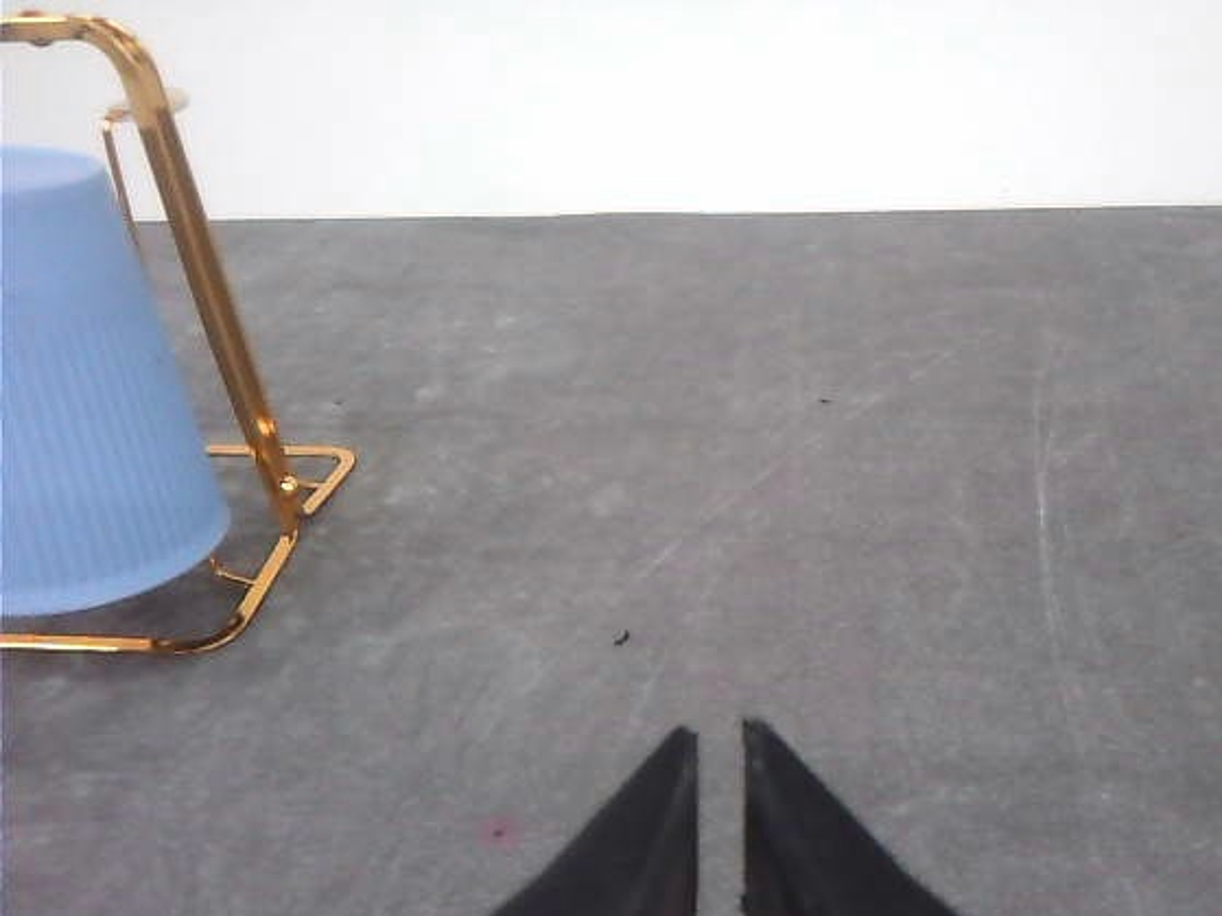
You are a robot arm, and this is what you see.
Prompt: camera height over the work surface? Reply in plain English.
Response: It's 8.1 in up.

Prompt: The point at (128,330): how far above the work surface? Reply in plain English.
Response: Its height is 4.1 in.

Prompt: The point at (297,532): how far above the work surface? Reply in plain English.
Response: It's 0.0 in up.

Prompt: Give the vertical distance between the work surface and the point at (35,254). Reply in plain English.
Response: Its height is 5.1 in.

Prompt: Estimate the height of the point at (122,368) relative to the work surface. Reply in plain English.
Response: It's 3.8 in up.

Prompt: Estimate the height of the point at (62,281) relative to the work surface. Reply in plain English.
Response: Its height is 4.8 in.

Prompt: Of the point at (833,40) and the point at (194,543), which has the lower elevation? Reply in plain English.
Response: It's the point at (194,543).

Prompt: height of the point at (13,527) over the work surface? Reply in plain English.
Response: Its height is 2.6 in.

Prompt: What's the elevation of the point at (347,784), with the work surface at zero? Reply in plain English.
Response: Its height is 0.0 in.

